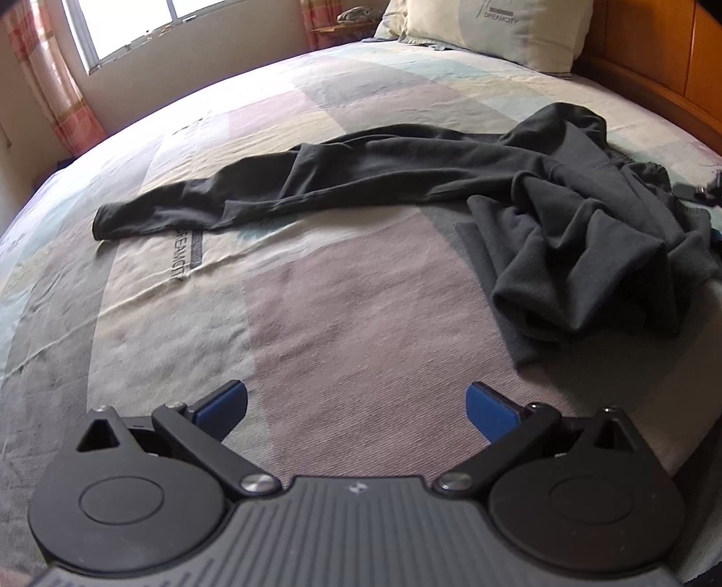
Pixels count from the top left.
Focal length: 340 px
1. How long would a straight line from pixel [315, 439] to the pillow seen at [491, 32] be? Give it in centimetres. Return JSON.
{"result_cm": 97.5}
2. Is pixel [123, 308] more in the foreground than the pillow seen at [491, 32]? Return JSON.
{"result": true}
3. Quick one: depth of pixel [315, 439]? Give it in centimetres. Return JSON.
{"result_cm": 18.2}
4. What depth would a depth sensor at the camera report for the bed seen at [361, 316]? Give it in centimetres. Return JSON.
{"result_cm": 23.2}
